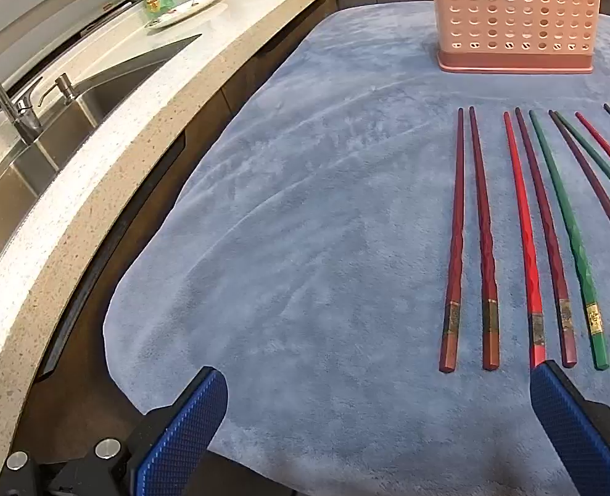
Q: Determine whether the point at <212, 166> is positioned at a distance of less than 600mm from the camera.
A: yes
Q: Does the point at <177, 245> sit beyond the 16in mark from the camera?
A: no
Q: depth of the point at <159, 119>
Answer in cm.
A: 36.2
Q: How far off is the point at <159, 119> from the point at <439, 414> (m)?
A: 0.365
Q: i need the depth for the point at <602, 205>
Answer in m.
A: 0.206
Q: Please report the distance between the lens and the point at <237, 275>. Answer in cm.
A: 26.2
